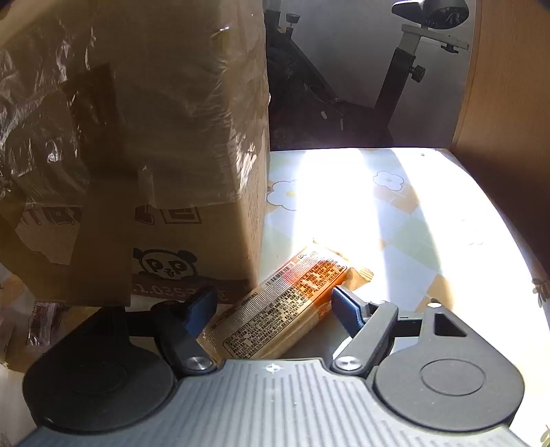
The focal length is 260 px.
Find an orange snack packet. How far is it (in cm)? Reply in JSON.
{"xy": [285, 306], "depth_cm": 15.1}
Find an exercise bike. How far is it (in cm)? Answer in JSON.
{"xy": [406, 69], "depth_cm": 57.2}
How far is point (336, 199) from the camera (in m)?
0.27
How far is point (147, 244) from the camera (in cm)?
13.8
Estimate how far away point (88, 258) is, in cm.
8.6
